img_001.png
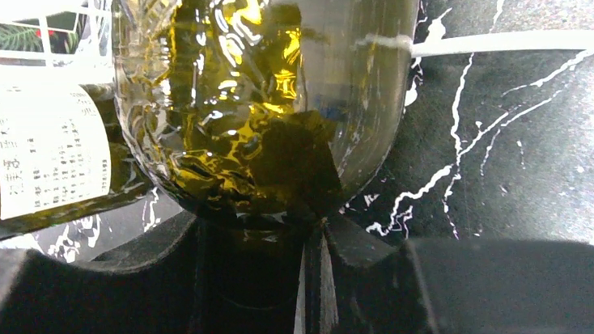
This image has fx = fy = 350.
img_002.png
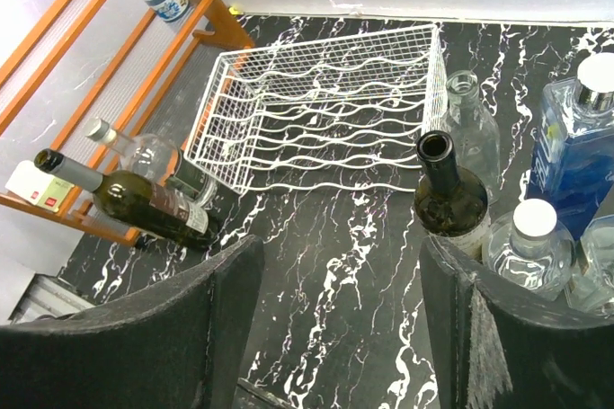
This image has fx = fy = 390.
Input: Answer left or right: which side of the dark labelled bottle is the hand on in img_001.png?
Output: right
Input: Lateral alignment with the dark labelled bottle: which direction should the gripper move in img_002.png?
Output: right
